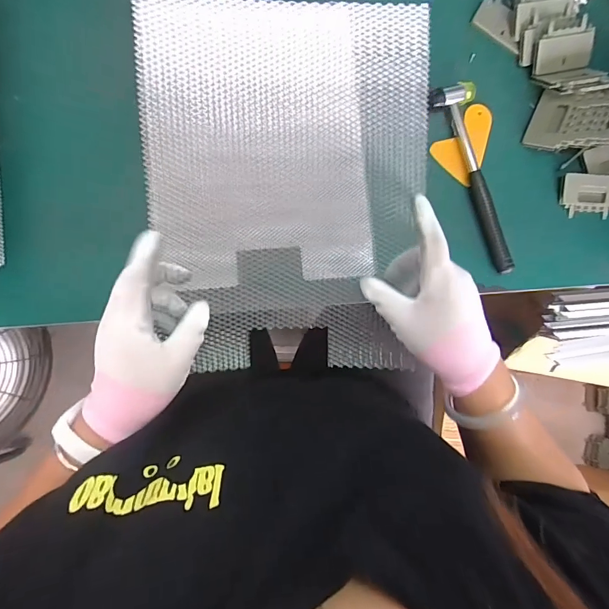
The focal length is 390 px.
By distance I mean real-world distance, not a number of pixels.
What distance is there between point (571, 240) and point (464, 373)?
1.128ft

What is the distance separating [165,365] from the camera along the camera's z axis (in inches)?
13.02

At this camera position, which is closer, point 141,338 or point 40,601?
point 40,601

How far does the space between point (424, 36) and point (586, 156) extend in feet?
1.072

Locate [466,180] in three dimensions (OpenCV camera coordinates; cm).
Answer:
(20.7, -15.8, 48.8)

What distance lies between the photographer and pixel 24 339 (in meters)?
0.941

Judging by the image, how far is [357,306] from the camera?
15.08 inches

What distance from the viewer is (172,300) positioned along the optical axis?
1.194 ft

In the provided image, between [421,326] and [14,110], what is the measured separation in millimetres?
485

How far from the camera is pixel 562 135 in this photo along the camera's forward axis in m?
0.484

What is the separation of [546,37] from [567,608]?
1.975ft

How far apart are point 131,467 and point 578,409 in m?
1.228

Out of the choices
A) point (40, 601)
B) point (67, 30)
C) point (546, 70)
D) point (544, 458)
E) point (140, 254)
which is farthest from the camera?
point (546, 70)

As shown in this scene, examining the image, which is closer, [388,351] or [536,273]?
[388,351]

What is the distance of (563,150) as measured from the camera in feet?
1.665

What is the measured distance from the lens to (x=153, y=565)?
0.240m

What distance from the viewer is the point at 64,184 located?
0.467 meters

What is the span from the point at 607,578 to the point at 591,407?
110.0 centimetres

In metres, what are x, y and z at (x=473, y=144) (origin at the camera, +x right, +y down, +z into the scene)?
(0.222, -0.211, 0.500)

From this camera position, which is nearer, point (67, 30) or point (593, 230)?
point (67, 30)

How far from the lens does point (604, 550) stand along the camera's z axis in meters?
0.250

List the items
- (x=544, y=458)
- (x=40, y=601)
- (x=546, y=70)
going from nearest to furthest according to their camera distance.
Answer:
(x=40, y=601), (x=544, y=458), (x=546, y=70)

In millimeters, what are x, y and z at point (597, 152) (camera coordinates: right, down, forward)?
(391, -203, 504)
